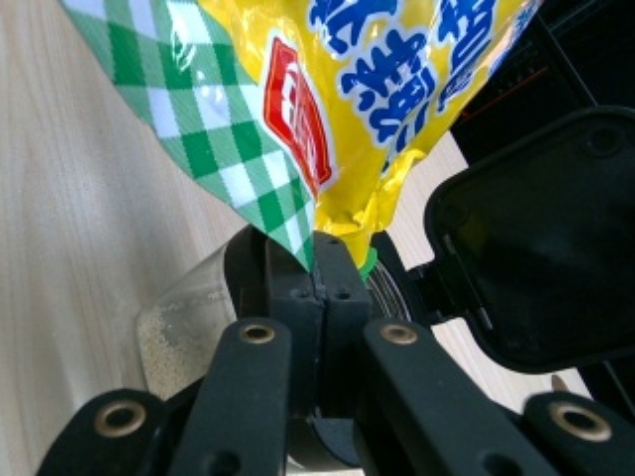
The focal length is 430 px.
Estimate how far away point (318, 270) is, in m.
0.089
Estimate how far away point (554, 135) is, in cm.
14.0
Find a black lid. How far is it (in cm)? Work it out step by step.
Position in the image: (554, 223)
Edges: (540, 133), (588, 362)
Apparent size = √((588 - 540)² + (362 - 133)²) = 234 px
True size ≈ 7.5 cm
Depth = focal length × true size / apparent size = 430 × 7.5 / 234 = 13.8 cm
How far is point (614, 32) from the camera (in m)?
1.708
